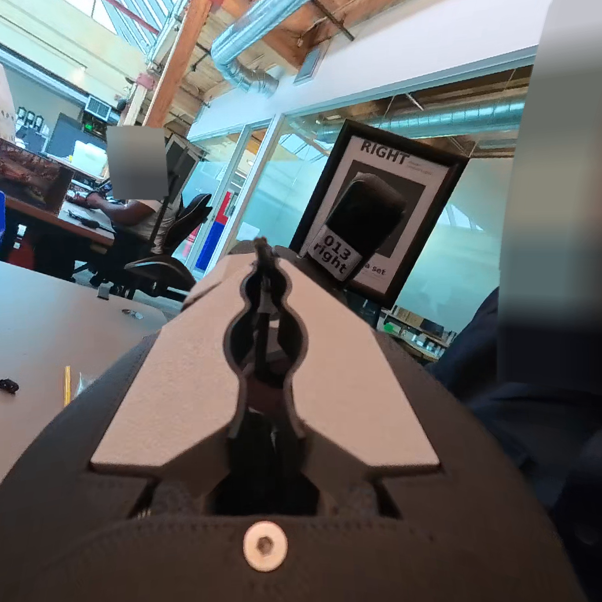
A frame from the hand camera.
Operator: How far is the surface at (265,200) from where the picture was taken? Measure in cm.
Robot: 440.6 centimetres
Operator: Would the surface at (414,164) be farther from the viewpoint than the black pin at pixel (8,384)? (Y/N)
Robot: Y
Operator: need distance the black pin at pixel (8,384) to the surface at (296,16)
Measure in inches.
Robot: 186.2 inches
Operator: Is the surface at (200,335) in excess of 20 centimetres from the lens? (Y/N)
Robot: N
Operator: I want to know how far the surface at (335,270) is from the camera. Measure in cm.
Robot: 29.0 centimetres
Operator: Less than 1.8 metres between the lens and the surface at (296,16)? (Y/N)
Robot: N
